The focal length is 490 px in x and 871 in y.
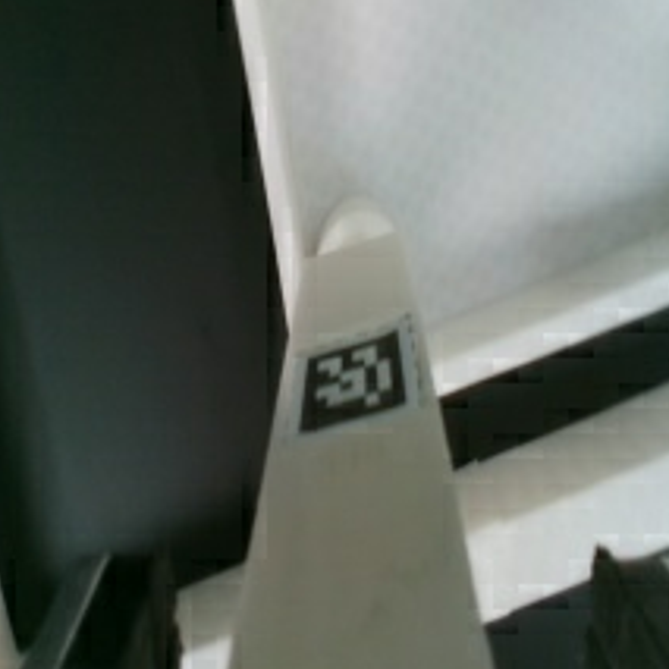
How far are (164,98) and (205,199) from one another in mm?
25

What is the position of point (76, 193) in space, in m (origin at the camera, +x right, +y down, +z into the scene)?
(-0.098, -0.030, 0.192)

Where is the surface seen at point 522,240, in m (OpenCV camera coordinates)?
(0.073, -0.021, 0.191)

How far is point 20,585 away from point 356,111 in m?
0.182

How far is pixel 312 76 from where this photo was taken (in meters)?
0.183

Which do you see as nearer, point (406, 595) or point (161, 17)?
point (406, 595)

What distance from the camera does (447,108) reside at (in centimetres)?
18.4

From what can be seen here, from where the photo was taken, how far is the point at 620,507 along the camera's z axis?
0.579 feet

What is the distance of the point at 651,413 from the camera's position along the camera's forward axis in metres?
0.192

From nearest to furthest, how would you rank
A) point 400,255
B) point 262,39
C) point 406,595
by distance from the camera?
point 406,595
point 400,255
point 262,39

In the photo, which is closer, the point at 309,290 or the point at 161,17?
the point at 309,290

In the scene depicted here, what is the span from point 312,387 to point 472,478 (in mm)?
120

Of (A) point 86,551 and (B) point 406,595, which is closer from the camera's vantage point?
(B) point 406,595

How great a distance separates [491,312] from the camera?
0.631ft

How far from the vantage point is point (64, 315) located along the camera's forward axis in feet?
0.654

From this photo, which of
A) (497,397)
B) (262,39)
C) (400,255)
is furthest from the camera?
(497,397)

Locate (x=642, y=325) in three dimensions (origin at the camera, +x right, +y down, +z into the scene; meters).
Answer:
(0.124, -0.002, 0.197)

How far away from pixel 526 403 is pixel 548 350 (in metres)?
0.020

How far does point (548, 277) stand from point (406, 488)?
0.143m

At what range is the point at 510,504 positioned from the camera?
18.3 cm

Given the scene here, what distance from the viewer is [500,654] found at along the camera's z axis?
0.722 ft

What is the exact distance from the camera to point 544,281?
0.193 meters

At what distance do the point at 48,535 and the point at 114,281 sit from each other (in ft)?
0.232
